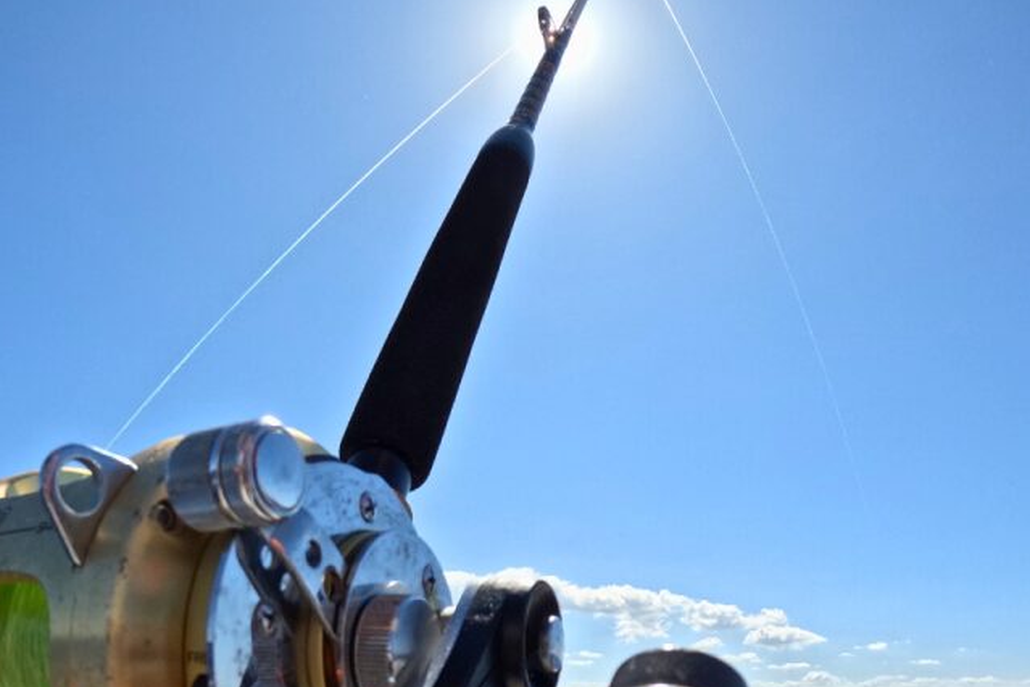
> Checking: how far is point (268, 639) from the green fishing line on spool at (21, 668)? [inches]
3.6
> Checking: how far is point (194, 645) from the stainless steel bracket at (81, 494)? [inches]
2.5
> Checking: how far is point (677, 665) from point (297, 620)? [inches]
5.1
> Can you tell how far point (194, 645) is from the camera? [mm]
361
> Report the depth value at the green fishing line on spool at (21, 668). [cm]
41.7
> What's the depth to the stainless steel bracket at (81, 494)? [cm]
38.9
